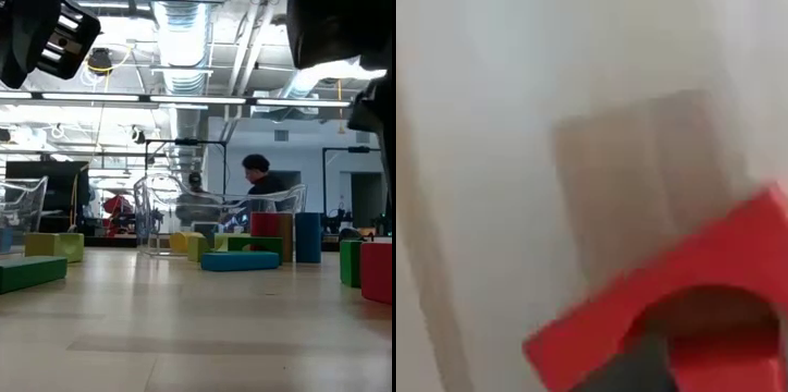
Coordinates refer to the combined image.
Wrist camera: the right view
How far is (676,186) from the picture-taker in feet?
0.515

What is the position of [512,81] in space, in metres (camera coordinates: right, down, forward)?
(-0.018, -0.026, 0.166)

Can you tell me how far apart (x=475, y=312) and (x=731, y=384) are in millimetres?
72

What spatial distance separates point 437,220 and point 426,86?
3.2 centimetres

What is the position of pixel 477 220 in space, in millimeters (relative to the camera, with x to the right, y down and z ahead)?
(-27, 6, 172)

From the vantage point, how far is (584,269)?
0.165 meters

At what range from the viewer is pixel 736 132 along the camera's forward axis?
15.2 cm

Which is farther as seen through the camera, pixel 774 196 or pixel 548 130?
pixel 548 130

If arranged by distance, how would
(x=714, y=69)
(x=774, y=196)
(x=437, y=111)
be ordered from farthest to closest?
(x=437, y=111) > (x=714, y=69) > (x=774, y=196)

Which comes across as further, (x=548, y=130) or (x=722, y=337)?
(x=548, y=130)

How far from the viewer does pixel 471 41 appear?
168mm

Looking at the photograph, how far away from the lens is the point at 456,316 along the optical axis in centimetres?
17.6

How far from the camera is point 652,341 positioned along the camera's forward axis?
0.100 m

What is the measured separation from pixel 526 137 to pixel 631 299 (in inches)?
1.96

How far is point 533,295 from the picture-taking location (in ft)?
0.557

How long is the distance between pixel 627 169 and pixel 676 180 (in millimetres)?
12

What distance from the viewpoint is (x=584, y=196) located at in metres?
0.164
